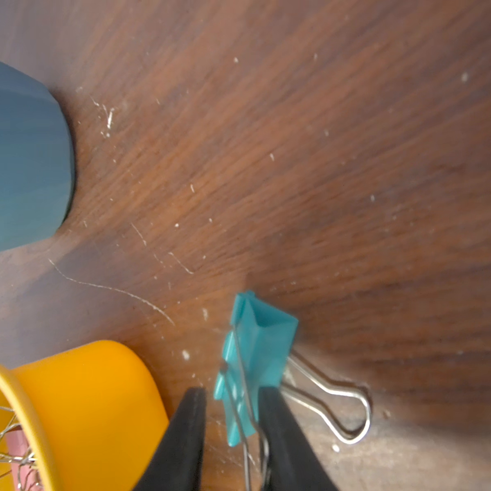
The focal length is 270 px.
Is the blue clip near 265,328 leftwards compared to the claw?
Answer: No.
